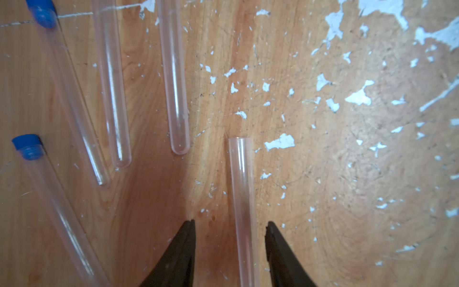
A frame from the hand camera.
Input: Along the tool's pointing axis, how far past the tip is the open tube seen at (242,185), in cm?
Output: Still 3.0cm.
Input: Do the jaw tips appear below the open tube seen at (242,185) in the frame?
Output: Yes.
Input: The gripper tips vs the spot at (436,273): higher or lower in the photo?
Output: The gripper tips are higher in the photo.
